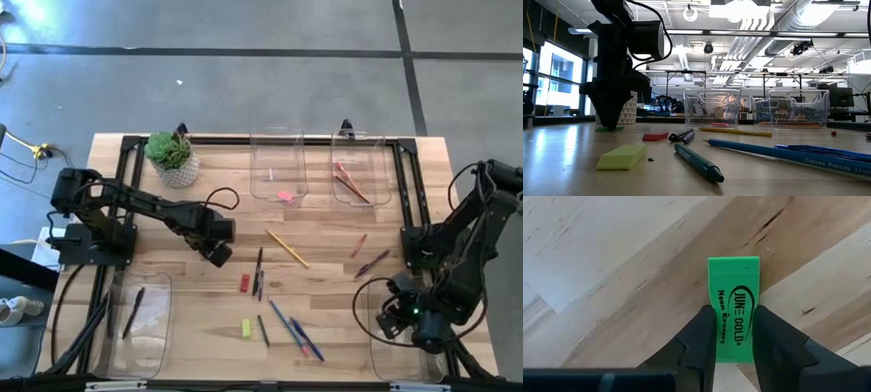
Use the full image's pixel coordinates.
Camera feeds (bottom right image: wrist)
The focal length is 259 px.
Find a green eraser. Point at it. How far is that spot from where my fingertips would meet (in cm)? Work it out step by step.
Where the fingertips would meet: pixel (736, 319), depth ≈ 11.0 cm
Green eraser: pixel (734, 300), depth ≈ 9.7 cm
Forward = object depth - fingertip depth = 9.7 - 11.0 = -1.3 cm
Right of the fingertips ≈ -0.2 cm
Down from the fingertips ≈ -0.9 cm
Distance = sqrt(forward^2 + right^2 + down^2) = sqrt((-1.3)^2 + (-0.2)^2 + (-0.9)^2) = 1.6 cm
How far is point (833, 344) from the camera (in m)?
0.11
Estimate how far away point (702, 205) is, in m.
0.09
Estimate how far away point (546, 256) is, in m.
0.10
